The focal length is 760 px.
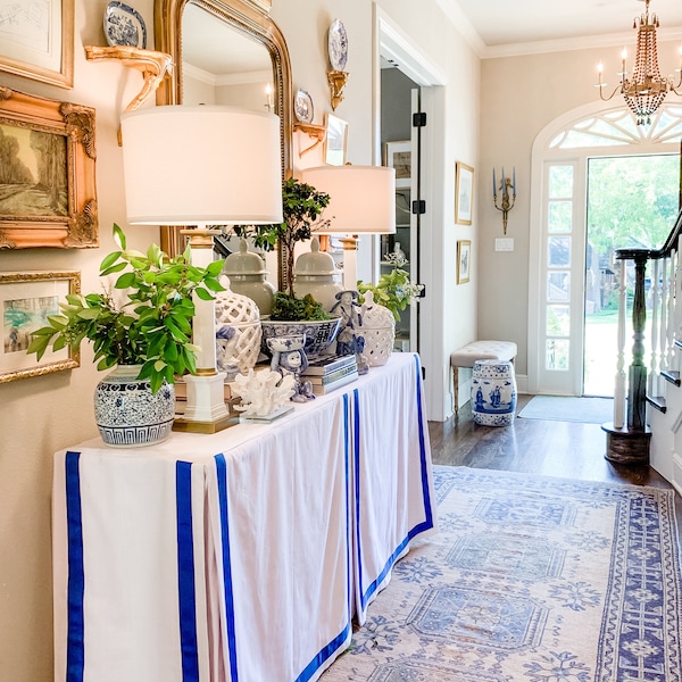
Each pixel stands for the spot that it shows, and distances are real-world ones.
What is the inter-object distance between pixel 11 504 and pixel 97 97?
38.0 inches

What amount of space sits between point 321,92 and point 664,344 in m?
2.43

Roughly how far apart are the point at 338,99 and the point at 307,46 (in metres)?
0.31

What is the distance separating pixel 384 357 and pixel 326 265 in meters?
0.41

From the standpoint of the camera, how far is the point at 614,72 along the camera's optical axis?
19.8 feet

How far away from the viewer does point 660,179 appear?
617 centimetres

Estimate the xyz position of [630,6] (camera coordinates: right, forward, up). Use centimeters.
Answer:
(199, 522, 231)

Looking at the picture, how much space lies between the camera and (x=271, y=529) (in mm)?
1830

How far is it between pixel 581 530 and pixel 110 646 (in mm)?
2290

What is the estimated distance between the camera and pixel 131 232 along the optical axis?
198 cm

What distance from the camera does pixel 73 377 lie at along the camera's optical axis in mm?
1793

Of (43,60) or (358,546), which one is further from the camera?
(358,546)

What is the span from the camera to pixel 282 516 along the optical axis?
1.87 m

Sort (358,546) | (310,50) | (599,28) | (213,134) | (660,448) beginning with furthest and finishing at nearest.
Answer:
(599,28) > (660,448) > (310,50) > (358,546) > (213,134)

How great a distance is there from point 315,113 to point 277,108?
40 centimetres

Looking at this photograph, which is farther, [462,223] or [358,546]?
[462,223]

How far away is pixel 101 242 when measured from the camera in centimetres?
186

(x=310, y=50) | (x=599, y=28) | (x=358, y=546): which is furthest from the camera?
(x=599, y=28)

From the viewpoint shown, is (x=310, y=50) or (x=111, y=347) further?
(x=310, y=50)

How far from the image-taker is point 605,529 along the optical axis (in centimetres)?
333

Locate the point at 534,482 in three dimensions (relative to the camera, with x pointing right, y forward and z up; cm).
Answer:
(103, 402, -75)

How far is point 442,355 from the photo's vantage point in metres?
5.55

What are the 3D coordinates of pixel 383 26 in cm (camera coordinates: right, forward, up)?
(23, 402, 167)
